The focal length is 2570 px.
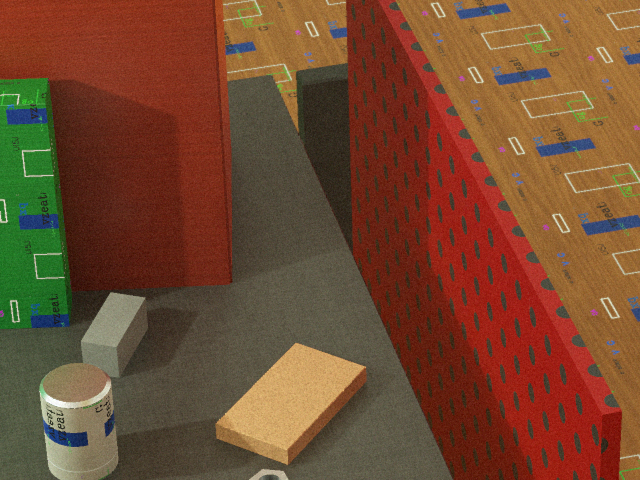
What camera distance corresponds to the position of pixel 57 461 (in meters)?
2.673

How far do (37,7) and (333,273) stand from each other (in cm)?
48.8

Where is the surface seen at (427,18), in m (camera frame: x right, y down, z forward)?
(0.215, -0.442, 5.120)

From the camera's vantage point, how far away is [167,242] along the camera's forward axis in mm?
2934

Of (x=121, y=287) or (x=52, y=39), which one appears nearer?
(x=52, y=39)

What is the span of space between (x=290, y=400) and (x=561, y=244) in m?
1.777

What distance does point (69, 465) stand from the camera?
2668mm

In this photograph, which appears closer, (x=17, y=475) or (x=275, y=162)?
(x=17, y=475)

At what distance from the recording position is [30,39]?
9.104ft

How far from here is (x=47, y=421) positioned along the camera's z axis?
8.698 ft

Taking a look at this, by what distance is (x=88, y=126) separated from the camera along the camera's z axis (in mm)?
2841

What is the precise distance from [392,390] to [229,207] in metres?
0.334

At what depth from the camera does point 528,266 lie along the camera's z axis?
8.777 ft

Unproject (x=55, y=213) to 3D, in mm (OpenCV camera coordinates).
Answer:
(-291, -29, 2823)

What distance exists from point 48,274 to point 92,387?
10.38 inches

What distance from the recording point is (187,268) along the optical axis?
295.6cm

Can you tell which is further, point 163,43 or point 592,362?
point 163,43
